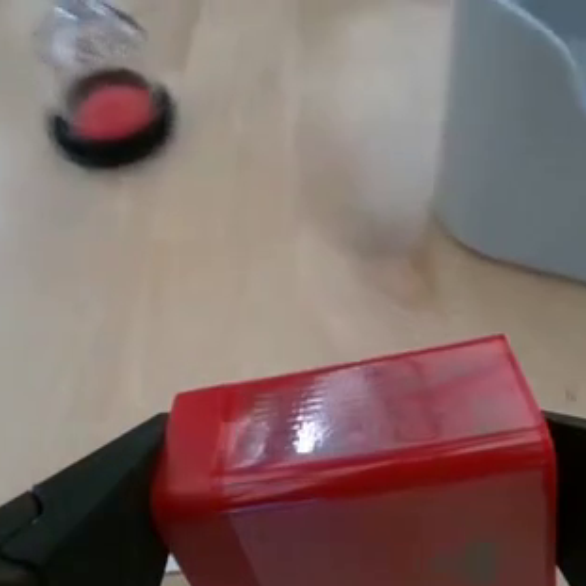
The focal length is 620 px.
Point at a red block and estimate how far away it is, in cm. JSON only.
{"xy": [357, 483], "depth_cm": 7.8}
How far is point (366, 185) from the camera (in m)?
0.212
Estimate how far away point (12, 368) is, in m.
0.176
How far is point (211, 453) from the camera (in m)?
0.085
